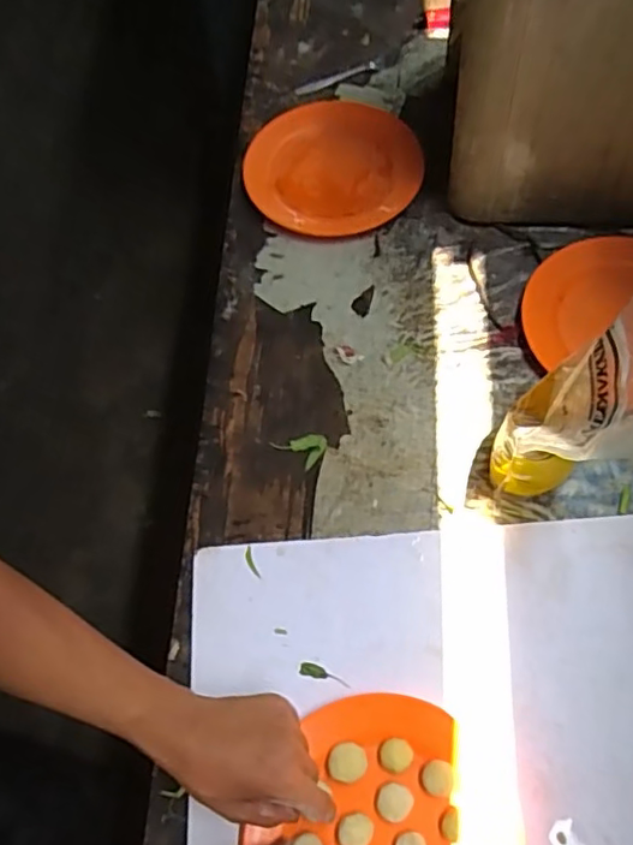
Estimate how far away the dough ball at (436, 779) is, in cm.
58.2
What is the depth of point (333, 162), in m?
0.846
